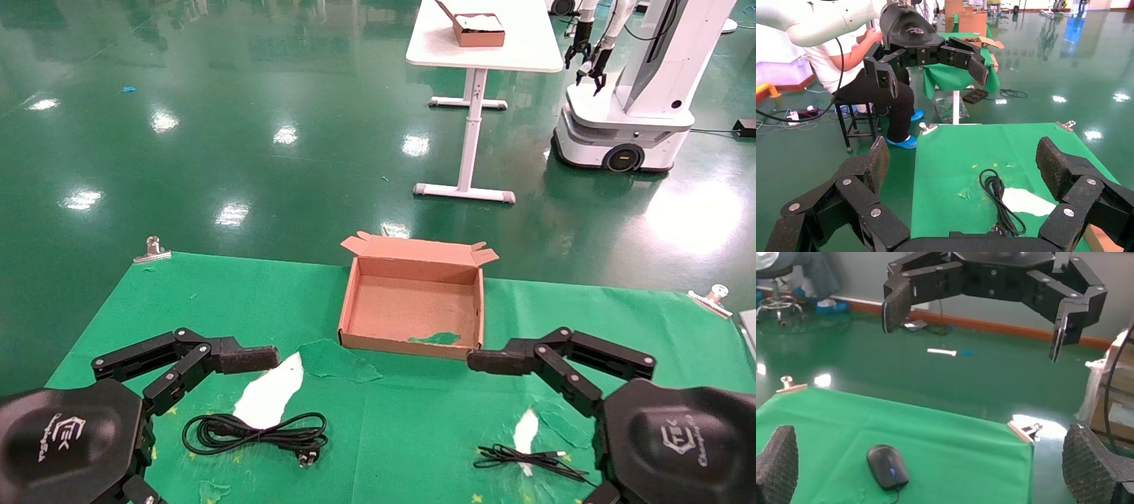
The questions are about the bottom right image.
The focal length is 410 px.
Quick question, how long is the black mouse @ [887, 466]? Roughly is fine. Tell me briefly.
Answer: 91 millimeters.
Camera-to-black mouse @ [887, 466] range? Roughly is fine. Tell me briefly.
Answer: Depth: 722 millimeters.
how wide would u say the black mouse @ [887, 466] is
Roughly is fine. Tell me briefly.
Answer: Somewhere near 60 millimeters.
